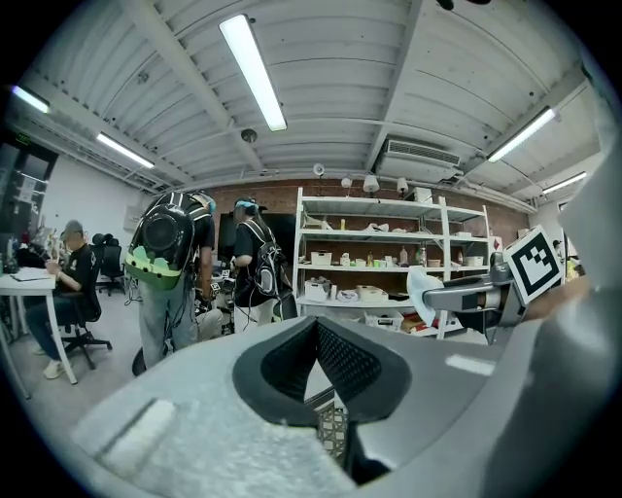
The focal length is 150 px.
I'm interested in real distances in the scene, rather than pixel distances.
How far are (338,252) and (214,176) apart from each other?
10.688ft

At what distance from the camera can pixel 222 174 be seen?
9.257 ft

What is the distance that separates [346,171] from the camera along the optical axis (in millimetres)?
2277

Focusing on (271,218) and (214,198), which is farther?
(214,198)

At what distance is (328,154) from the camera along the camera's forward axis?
2259 millimetres

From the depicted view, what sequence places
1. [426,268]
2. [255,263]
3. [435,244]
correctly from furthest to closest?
[435,244] > [426,268] > [255,263]

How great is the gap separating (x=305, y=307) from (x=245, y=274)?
1.478 meters

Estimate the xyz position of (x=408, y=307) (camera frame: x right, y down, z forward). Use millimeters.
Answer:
(1518, 990, 2018)

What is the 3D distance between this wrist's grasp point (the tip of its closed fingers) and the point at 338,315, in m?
2.225

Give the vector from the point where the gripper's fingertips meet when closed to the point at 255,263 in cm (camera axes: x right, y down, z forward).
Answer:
(-40.4, 6.1, 83.9)

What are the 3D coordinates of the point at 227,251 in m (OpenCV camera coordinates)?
(-1.261, 0.078, 1.981)

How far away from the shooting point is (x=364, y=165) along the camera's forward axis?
2.352m

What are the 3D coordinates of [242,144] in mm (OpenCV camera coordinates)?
(-1041, -1487, 1773)

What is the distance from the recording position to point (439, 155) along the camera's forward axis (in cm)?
155.0

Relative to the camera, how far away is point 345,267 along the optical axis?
1.652 m

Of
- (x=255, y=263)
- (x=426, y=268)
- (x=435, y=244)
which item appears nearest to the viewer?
(x=255, y=263)

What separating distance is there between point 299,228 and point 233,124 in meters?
1.712

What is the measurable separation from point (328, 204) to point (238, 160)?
1997 millimetres

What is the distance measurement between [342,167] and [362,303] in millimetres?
2404

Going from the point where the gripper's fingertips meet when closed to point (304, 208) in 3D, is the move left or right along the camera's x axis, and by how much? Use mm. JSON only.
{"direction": "left", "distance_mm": 137}

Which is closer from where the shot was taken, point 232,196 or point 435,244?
point 435,244

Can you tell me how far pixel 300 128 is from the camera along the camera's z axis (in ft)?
5.672

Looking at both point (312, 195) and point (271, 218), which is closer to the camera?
point (271, 218)

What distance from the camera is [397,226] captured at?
2216mm

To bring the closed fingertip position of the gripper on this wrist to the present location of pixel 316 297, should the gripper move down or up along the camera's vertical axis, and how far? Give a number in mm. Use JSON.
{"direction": "down", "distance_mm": 525}

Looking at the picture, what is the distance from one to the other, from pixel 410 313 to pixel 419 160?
2.367 metres

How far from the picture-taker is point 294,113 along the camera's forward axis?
57.52 inches
